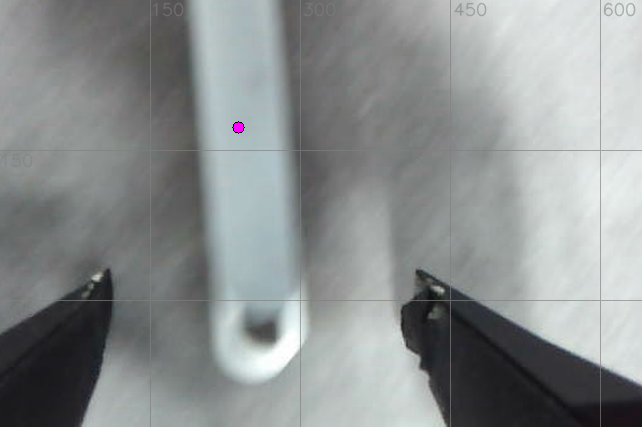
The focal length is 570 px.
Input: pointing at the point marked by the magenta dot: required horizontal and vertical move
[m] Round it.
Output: left 0.01 m / up 0.03 m
